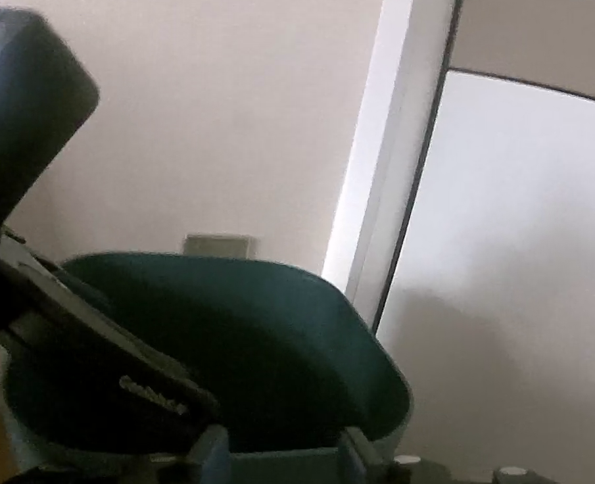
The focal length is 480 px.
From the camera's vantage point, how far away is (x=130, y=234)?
511 millimetres

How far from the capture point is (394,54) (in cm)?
51.8

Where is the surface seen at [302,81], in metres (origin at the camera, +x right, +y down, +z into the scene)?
(0.006, -0.179, 0.527)

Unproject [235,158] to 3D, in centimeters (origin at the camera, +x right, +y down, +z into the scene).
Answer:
(-6.7, -9.2, 52.9)

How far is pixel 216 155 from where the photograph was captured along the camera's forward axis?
519 mm

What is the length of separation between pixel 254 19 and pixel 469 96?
238 millimetres

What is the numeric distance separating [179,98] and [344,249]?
10.19 inches

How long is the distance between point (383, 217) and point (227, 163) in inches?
7.45

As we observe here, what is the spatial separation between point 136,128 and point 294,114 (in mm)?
171

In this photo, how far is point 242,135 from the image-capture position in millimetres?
522

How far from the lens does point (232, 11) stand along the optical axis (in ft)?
1.542

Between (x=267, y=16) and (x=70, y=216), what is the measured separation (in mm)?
294

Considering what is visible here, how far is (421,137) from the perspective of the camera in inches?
21.75

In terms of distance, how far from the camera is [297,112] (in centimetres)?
53.7

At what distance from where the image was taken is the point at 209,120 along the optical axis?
502mm

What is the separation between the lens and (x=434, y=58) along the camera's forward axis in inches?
20.61

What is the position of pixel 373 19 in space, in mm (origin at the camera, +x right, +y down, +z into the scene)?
(88, -263, 531)

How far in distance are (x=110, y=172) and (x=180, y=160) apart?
2.94 inches
